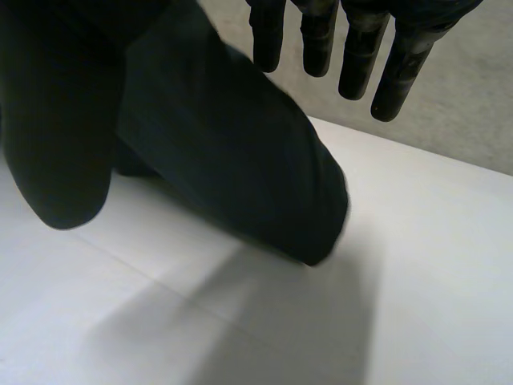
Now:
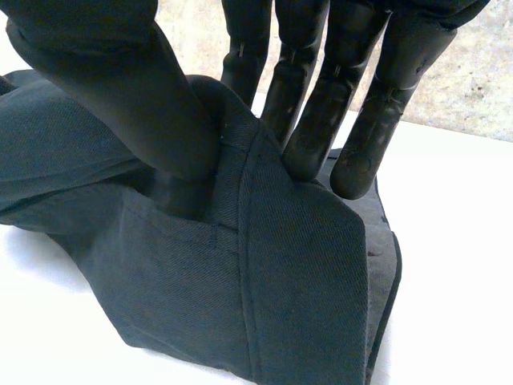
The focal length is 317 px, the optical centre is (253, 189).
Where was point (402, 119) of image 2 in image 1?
[327, 120]
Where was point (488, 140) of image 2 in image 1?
[398, 144]
